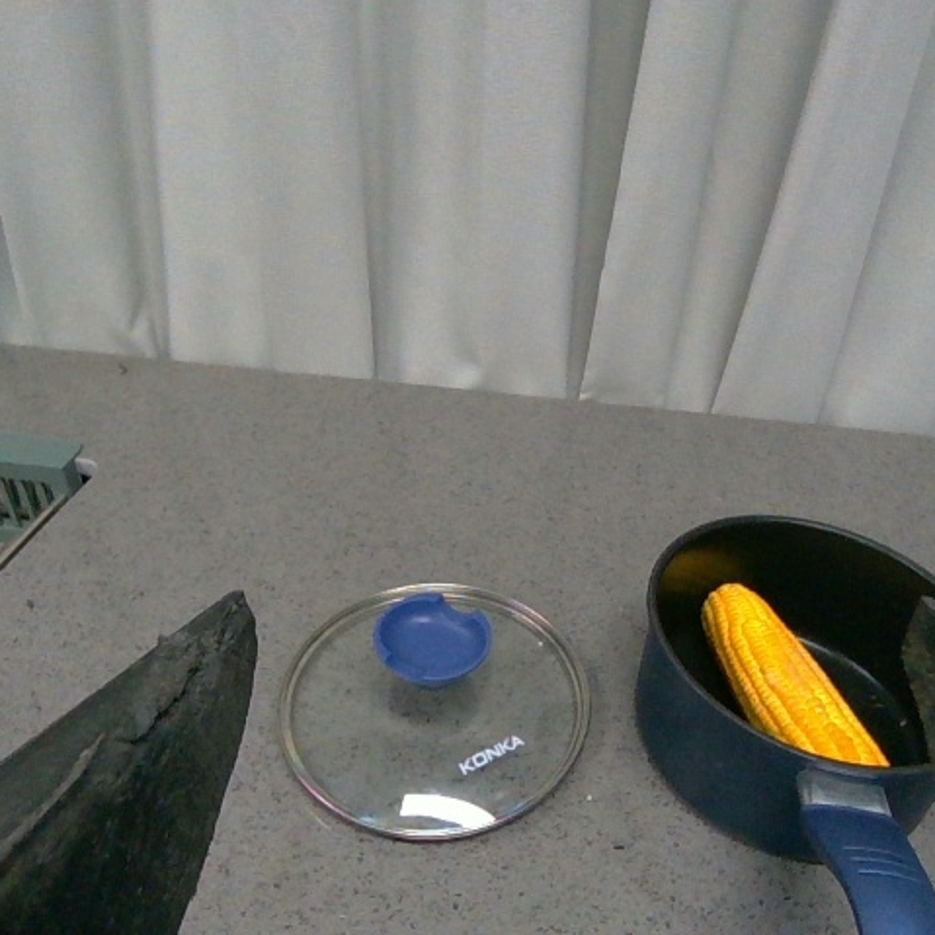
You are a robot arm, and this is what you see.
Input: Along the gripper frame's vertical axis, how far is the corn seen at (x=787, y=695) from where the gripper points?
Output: The up/down offset of the corn seen at (x=787, y=695) from the tool axis, in the end effector's frame, is 21.5 cm down.
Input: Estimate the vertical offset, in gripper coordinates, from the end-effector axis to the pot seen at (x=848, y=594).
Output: In the tool frame, the vertical correction needed to align with the pot seen at (x=848, y=594) is 21.9 cm down.
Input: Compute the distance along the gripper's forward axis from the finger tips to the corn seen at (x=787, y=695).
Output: About 19.6 cm along the axis.
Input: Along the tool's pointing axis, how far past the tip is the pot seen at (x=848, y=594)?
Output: 28.0 cm or so.
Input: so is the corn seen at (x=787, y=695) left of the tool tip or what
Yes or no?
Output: no
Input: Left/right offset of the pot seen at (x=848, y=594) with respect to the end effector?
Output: 19.2 cm right to line up with the pot seen at (x=848, y=594).
